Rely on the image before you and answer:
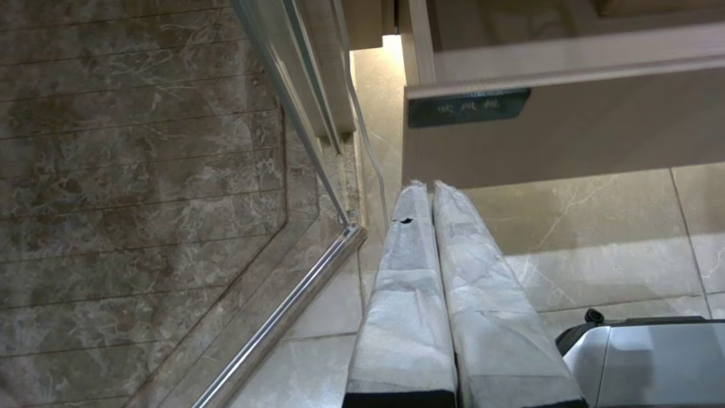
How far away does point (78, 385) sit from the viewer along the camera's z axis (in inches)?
28.42

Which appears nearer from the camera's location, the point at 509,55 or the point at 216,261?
the point at 509,55

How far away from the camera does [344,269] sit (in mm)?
765

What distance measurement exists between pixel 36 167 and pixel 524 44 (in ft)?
2.838

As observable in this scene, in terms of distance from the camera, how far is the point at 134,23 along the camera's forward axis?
931 mm

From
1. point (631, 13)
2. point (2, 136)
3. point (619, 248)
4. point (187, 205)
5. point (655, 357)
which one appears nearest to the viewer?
point (655, 357)

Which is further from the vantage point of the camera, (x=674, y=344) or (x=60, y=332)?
(x=60, y=332)

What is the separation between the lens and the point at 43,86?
0.904 m

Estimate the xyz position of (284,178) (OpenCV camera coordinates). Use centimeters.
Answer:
(-14.2, -4.6, 81.4)

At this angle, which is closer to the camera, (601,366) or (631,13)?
(601,366)

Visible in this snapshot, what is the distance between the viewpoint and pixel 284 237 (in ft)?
2.541

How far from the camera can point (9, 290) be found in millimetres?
781

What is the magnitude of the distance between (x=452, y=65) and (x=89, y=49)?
0.760 metres

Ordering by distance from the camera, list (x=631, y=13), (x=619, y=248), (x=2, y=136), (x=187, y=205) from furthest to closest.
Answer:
(x=2, y=136), (x=187, y=205), (x=619, y=248), (x=631, y=13)

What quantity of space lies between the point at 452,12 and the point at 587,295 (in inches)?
19.61

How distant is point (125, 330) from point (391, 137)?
56.0 centimetres

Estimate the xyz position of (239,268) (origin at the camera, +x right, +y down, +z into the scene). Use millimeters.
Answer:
(-210, 109, 758)

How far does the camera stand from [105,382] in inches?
28.26

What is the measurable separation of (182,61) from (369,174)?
1.437 feet

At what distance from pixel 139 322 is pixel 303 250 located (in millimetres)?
290

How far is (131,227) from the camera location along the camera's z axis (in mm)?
792

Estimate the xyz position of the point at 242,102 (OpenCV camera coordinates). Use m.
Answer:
(-0.229, -0.193, 0.863)

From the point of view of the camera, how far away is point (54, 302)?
0.765 metres
